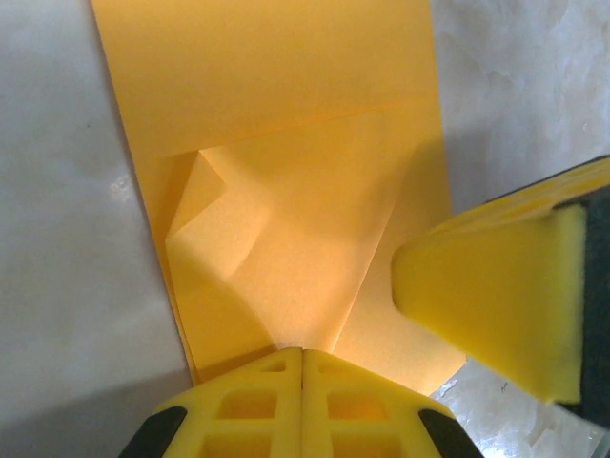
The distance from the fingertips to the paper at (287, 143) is 2.2 inches.
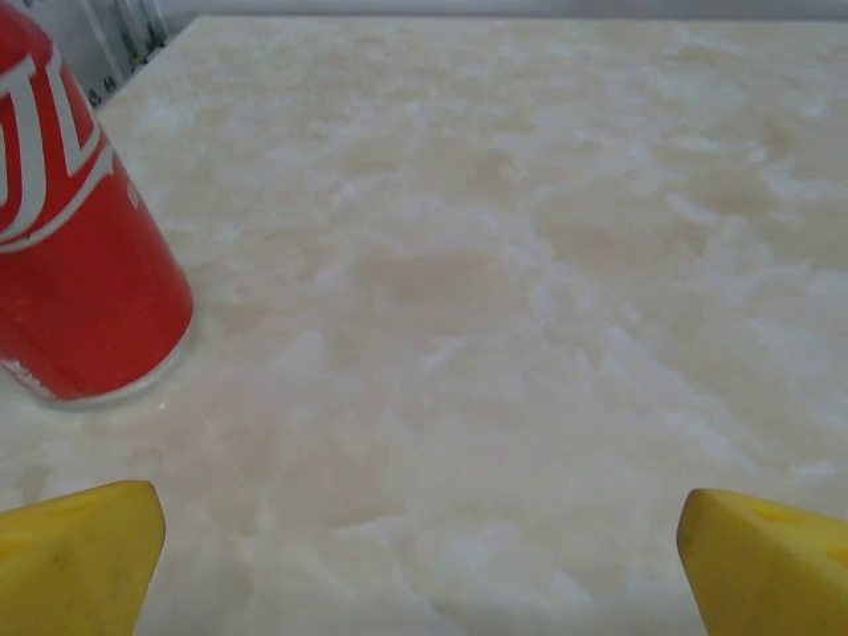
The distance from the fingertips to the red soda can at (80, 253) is 4.6 inches.
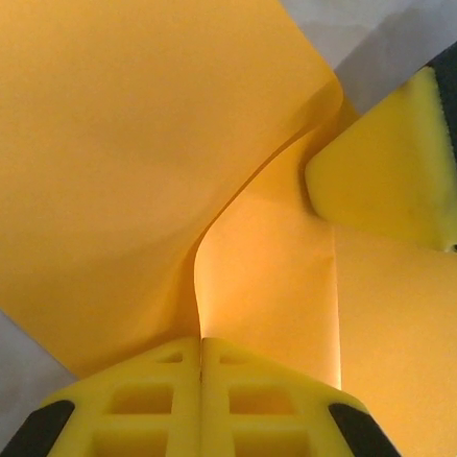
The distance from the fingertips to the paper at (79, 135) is 2.2 inches.
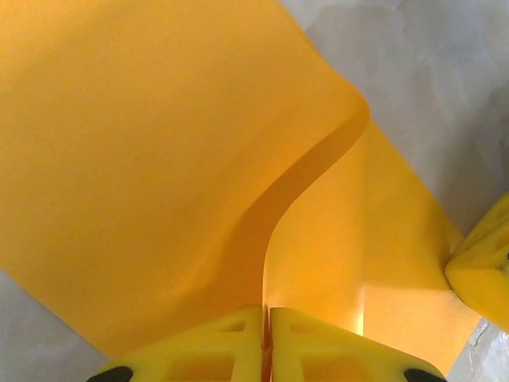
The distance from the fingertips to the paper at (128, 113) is 2.4 inches.
